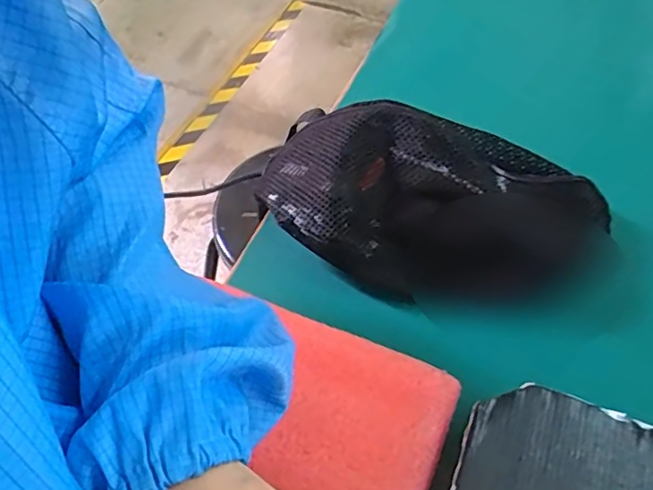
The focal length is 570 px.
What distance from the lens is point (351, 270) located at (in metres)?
0.415

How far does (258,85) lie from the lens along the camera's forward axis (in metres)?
1.806

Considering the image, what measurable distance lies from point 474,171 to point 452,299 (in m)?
0.095

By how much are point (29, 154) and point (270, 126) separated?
1.433 metres

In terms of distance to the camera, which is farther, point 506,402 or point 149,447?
point 506,402

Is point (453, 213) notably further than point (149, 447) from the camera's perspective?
Yes

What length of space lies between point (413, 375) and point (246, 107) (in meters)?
1.431

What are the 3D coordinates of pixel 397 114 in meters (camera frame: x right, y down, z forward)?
(0.053, -0.097, 0.428)

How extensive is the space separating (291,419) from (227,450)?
99 mm

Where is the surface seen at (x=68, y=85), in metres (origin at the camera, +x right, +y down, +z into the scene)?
(-0.094, -0.058, 0.208)

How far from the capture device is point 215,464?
0.245 metres

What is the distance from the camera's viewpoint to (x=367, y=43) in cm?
183.4

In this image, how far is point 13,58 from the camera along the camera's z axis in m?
0.198

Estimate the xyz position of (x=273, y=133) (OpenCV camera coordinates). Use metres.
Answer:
(-0.150, -0.313, 1.610)

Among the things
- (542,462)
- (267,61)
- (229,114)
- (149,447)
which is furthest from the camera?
(267,61)

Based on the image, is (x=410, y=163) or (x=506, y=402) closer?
(x=506, y=402)

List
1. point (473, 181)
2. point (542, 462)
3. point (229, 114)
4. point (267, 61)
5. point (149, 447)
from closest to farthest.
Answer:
point (149, 447) < point (542, 462) < point (473, 181) < point (229, 114) < point (267, 61)

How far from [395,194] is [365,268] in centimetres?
6.2

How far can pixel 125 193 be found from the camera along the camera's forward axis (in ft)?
0.994

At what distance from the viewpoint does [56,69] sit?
0.203m

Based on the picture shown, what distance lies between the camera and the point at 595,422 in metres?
0.339

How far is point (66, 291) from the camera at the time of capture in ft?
0.880

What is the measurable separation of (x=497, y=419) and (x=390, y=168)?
192mm
